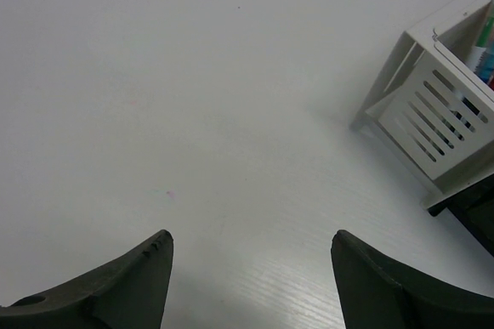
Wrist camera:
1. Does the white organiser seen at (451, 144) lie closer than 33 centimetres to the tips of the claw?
Yes.
